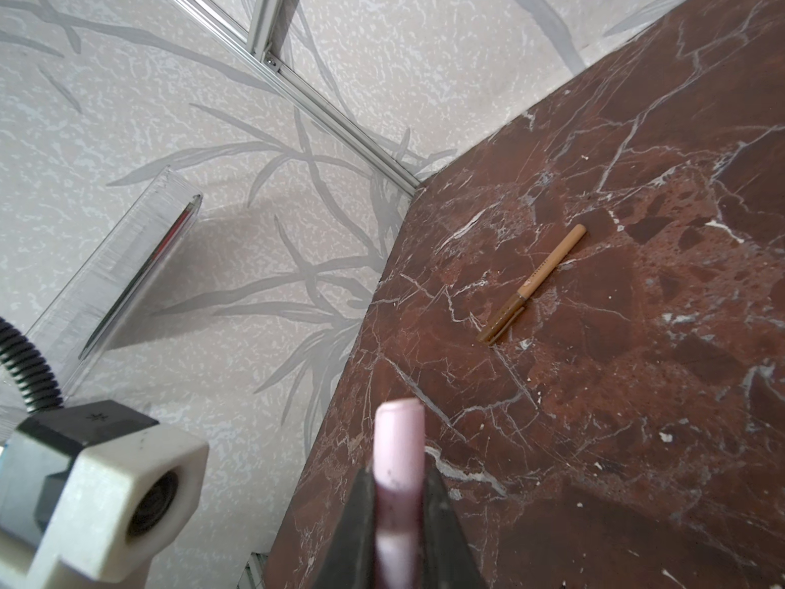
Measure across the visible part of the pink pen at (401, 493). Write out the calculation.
Actual span ~ 1.1 cm
Endpoints: (376, 493), (421, 493)
Span in the image = 421 - 376 = 45 px
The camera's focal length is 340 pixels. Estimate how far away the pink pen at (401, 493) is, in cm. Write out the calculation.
Distance from the camera = focal length * actual span / span in the image = 340 * 1.1 / 45 = 8.3 cm
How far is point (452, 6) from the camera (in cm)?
47.6
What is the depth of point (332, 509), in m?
0.433
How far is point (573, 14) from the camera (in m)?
0.431
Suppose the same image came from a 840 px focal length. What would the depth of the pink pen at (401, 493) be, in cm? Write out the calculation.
Distance from the camera = focal length * actual span / span in the image = 840 * 1.1 / 45 = 20.5 cm
